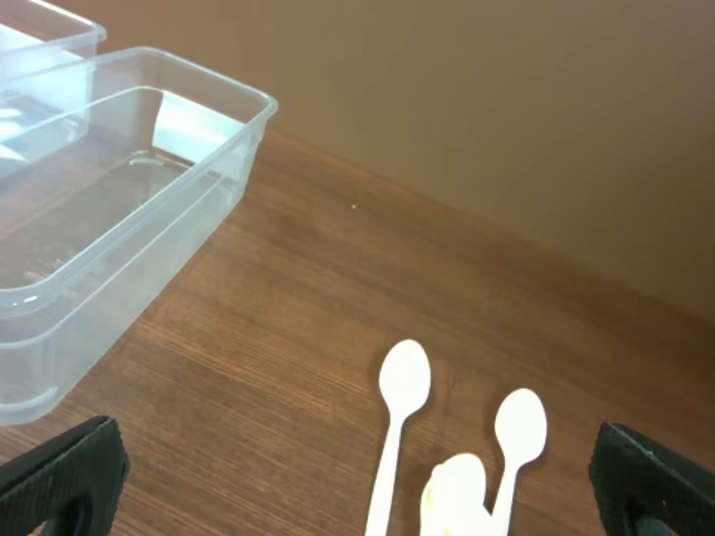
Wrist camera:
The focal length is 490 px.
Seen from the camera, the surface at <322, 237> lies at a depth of 462 mm.
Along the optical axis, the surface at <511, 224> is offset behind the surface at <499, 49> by 104 mm.
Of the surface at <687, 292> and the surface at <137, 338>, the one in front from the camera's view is the surface at <137, 338>.
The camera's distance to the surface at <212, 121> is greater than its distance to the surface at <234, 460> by 181 mm.
